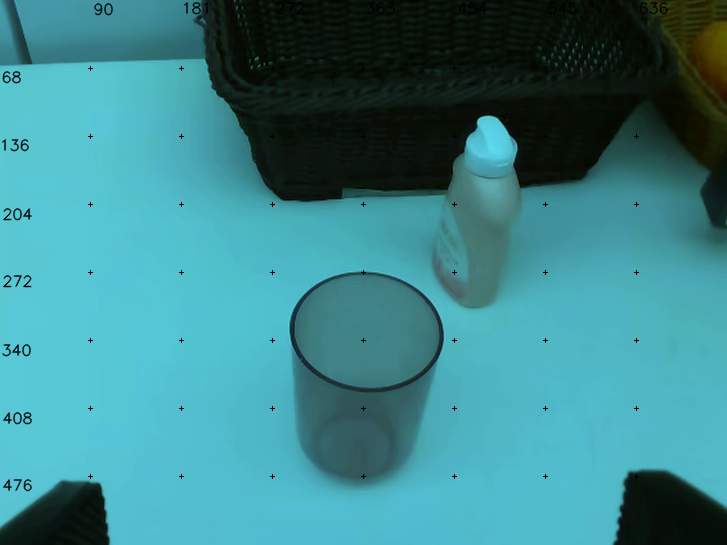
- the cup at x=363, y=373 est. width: 6.9 centimetres.
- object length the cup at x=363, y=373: 11.4 centimetres.
